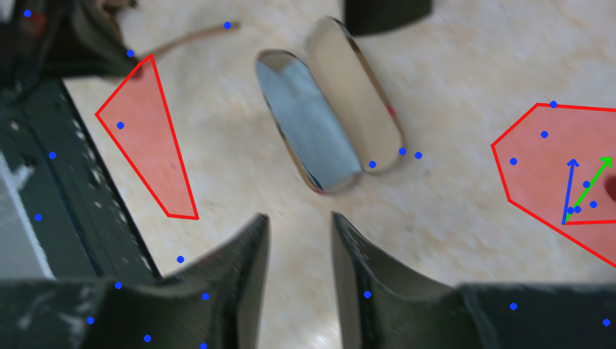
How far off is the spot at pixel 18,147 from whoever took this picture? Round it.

0.41 m

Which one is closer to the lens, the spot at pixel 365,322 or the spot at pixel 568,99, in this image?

The spot at pixel 365,322

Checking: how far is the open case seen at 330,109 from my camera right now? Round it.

0.31 m

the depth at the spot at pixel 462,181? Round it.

0.30 m

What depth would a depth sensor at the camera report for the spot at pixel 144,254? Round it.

0.36 m

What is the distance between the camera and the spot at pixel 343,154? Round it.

0.31 m

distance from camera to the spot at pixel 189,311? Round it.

0.04 m

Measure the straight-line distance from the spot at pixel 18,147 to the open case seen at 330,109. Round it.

0.42 m

